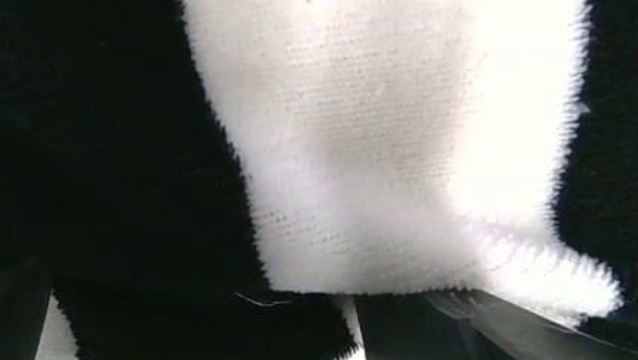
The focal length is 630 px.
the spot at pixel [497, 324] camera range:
4 inches
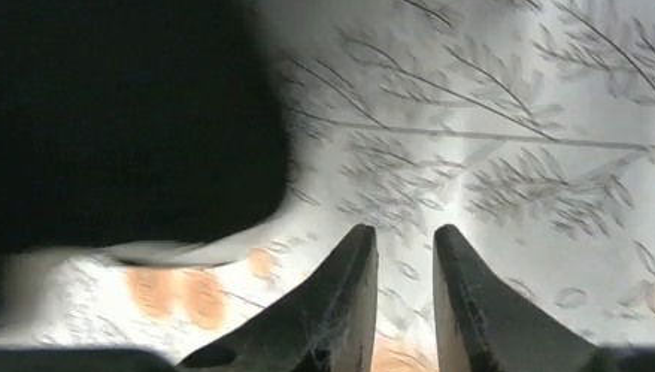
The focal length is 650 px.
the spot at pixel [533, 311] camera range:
4 inches
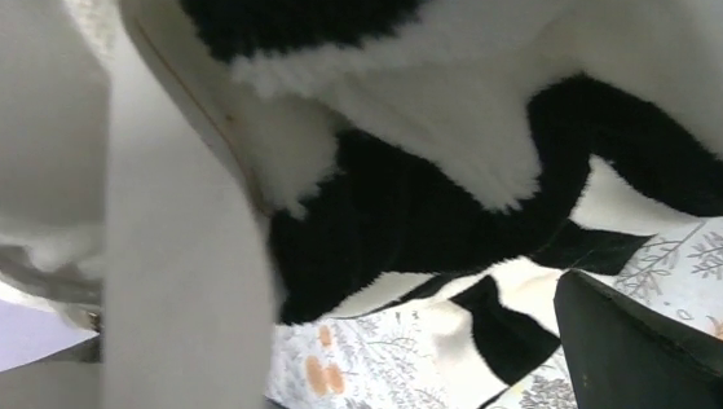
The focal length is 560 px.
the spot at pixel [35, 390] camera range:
3 inches
